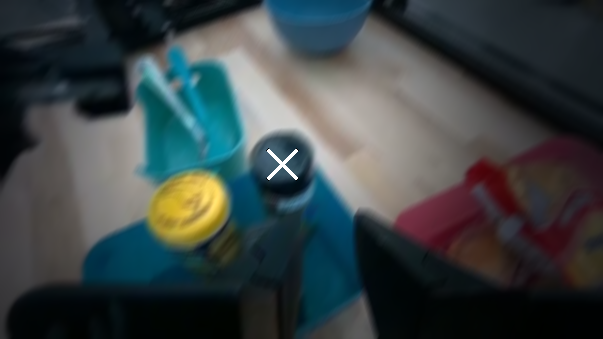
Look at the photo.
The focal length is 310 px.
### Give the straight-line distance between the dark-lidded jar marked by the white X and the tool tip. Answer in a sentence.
The straight-line distance between the gripper tips and the dark-lidded jar marked by the white X is 0.099 m.

